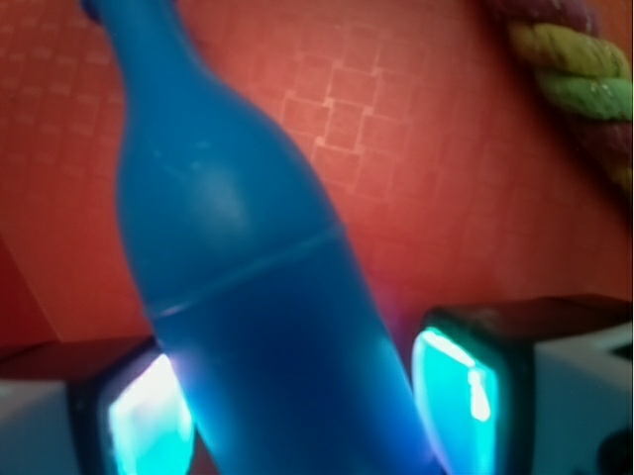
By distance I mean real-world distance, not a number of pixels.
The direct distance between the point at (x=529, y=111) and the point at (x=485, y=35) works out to 2 centimetres.
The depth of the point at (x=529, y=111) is 7 centimetres.
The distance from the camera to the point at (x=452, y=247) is 7 centimetres.
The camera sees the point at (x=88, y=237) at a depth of 7 centimetres.
